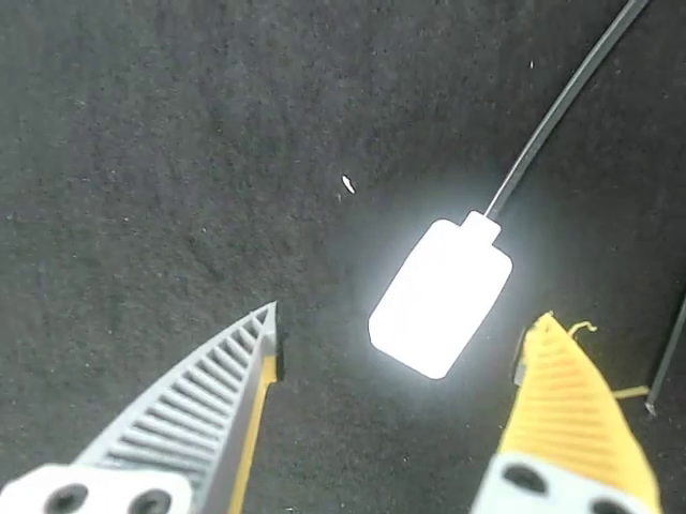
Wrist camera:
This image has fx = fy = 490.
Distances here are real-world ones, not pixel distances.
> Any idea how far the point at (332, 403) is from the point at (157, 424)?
110 millimeters
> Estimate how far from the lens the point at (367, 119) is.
164 millimeters
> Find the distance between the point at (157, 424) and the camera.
87 millimeters
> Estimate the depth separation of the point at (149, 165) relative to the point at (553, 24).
23 millimeters
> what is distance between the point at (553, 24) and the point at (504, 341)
106 millimeters
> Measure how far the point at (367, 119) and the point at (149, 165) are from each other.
80 millimeters
